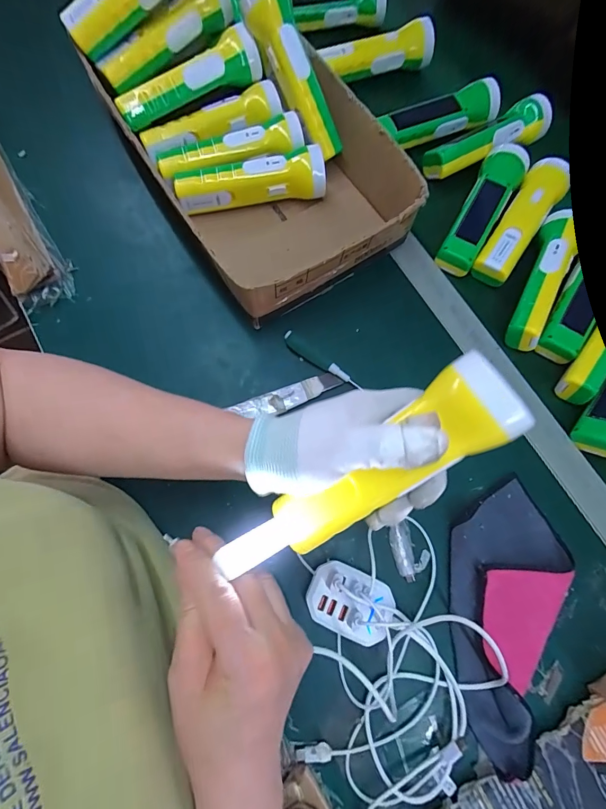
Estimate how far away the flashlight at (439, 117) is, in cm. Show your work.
Edge pixels: (388, 133), (500, 90)
True size ≈ 15.7 cm
Apparent size = √((500 − 388)² + (133 − 90)²) = 120 px
Focal length ≈ 380 px
Distance from the camera = focal length × true size ÷ apparent size = 380 × 15.7 ÷ 120 = 49.7 cm
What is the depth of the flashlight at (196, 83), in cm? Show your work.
Edge pixels: (128, 125), (256, 45)
True size ≈ 16.9 cm
Apparent size = √((256 − 128)² + (125 − 45)²) = 151 px
Distance from the camera = focal length × true size ÷ apparent size = 380 × 16.9 ÷ 151 = 42.5 cm
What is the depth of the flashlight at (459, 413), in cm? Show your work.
Edge pixels: (221, 575), (507, 386)
True size ≈ 20.4 cm
Apparent size = √((507 − 221)² + (575 − 386)²) = 343 px
Distance from the camera = focal length × true size ÷ apparent size = 380 × 20.4 ÷ 343 = 22.6 cm
